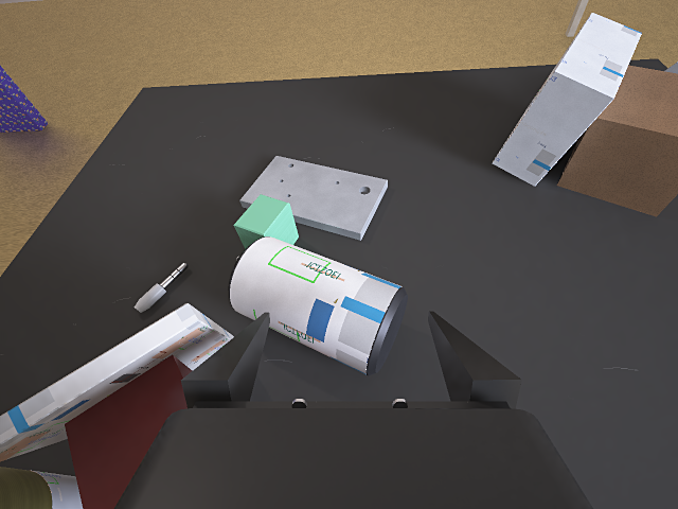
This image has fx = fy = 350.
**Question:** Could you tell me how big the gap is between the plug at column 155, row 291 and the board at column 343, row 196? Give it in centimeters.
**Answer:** 8.8

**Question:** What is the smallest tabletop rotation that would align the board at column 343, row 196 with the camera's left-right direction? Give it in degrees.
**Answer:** 24

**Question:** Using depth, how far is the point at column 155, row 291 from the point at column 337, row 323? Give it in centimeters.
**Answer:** 18.5

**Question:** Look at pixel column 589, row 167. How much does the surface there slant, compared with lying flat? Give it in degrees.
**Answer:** 90

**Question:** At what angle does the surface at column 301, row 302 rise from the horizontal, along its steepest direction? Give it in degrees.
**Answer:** 33

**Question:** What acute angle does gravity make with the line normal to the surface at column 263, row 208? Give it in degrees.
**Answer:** 0

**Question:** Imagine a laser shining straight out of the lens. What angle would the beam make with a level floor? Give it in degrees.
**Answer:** 53

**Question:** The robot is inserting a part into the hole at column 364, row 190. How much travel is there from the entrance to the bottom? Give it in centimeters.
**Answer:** 0.7

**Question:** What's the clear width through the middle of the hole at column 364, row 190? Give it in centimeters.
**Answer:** 1.2

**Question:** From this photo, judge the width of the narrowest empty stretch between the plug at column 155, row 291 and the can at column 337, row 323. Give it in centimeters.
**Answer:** 8.1

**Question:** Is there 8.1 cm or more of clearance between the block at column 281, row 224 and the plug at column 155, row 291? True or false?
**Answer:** False.

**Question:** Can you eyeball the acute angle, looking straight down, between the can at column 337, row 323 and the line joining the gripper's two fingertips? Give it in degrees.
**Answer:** 27

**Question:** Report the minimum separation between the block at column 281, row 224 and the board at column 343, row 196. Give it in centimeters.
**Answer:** 1.6

